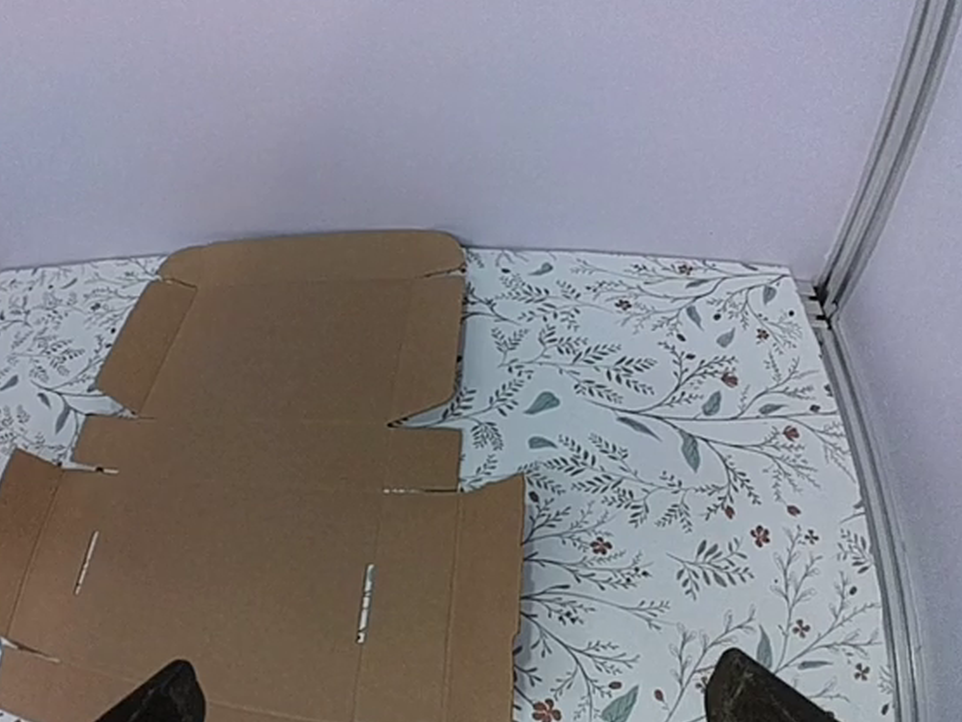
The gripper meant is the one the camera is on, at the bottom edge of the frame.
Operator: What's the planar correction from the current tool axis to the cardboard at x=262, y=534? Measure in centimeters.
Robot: left: 14.4 centimeters, down: 19.6 centimeters
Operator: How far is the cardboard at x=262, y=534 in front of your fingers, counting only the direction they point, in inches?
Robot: 11.4 inches
